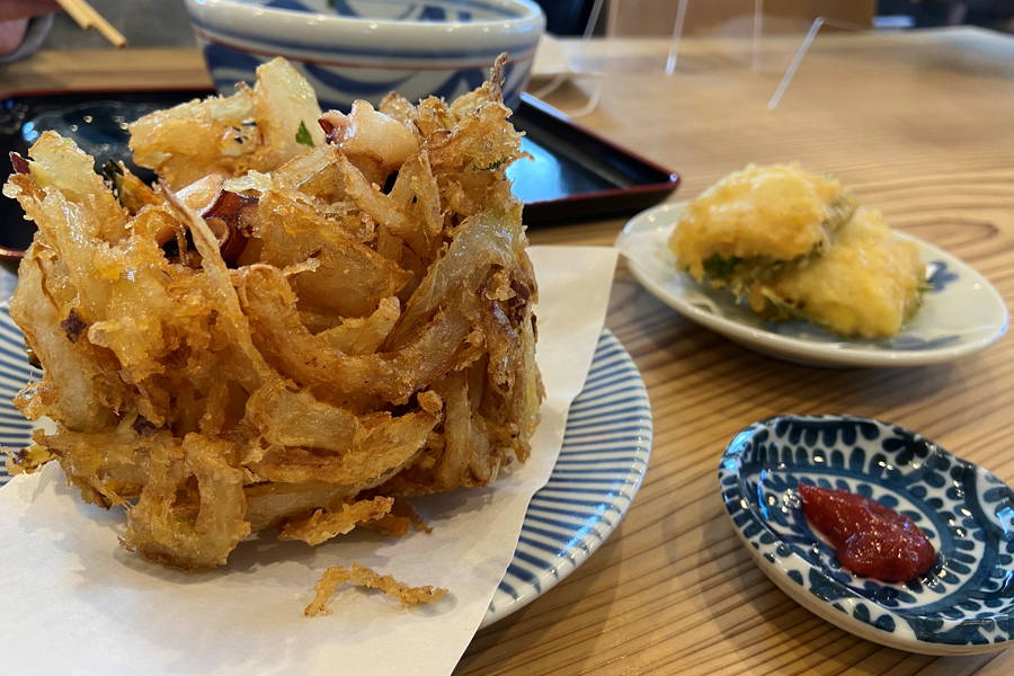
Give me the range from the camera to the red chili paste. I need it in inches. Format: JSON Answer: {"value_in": 11.5}
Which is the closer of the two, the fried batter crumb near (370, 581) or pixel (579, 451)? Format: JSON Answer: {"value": "fried batter crumb near (370, 581)"}
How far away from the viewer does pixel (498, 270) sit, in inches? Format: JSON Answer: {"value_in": 10.6}
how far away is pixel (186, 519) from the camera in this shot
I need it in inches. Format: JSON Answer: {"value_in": 9.9}
